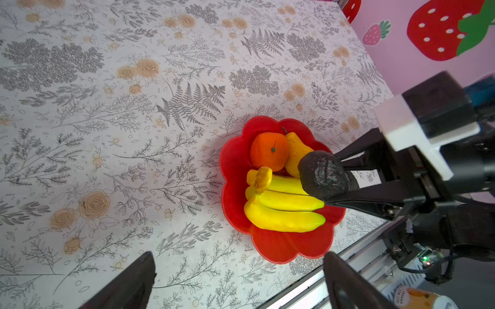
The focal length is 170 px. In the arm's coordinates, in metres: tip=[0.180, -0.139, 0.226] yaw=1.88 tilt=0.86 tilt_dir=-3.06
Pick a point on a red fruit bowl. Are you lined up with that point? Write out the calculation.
Red fruit bowl: at (281, 248)
Spot straight below the gripper: (207, 241)
Error right in the picture ≈ 0.117 m
Error up in the picture ≈ -0.012 m
Picture right, in the arm's axes = (cos(yaw), sin(yaw)) = (cos(1.88), sin(1.88)) = (-0.304, 0.953)
Picture up, in the arm's axes = (-sin(yaw), cos(yaw)) = (-0.953, -0.304)
Move = error right · picture right + error up · picture up = 0.117 · (-0.304, 0.953) + (-0.012) · (-0.953, -0.304) = (-0.024, 0.115) m
New position = tip + move = (0.180, -0.139) + (-0.024, 0.115) = (0.156, -0.024) m
Length of the move = √((-0.024)² + 0.115²) = 0.117 m
Lined up (within 0.02 m)? 0.117 ≥ 0.02, so no
